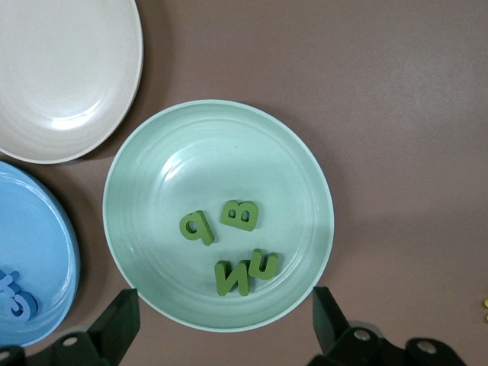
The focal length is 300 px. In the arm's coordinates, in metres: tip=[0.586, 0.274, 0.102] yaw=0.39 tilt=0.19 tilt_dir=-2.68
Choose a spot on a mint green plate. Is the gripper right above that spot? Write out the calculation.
Mint green plate: at (202, 154)
Spot straight below the gripper: (254, 236)
Offset right in the image ≈ -0.046 m
Offset up in the image ≈ 0.073 m
Image right, in the arm's axes = (cos(yaw), sin(yaw)) = (cos(0.39), sin(0.39)) = (0.925, 0.380)
Image up, in the arm's axes = (-sin(yaw), cos(yaw)) = (-0.380, 0.925)
Move = offset right * image right + offset up * image up = -0.046 * (0.925, 0.380) + 0.073 * (-0.380, 0.925) = (-0.070, 0.050) m
New position = tip + move = (0.586, 0.274) + (-0.070, 0.050) = (0.516, 0.324) m
Length of the move = sqrt((-0.070)^2 + 0.050^2) = 0.086 m
Lined up (within 0.02 m)? 0.086 >= 0.02, so no
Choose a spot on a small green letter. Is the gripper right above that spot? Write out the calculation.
Small green letter: at (194, 225)
Spot straight below the gripper: (254, 236)
Offset right in the image ≈ -0.055 m
Offset up in the image ≈ 0.009 m
Image right, in the arm's axes = (cos(yaw), sin(yaw)) = (cos(0.39), sin(0.39)) = (0.925, 0.380)
Image up, in the arm's axes = (-sin(yaw), cos(yaw)) = (-0.380, 0.925)
Move = offset right * image right + offset up * image up = -0.055 * (0.925, 0.380) + 0.009 * (-0.380, 0.925) = (-0.054, -0.013) m
New position = tip + move = (0.586, 0.274) + (-0.054, -0.013) = (0.532, 0.261) m
Length of the move = sqrt((-0.054)^2 + (-0.013)^2) = 0.056 m
Lined up (within 0.02 m)? 0.056 >= 0.02, so no
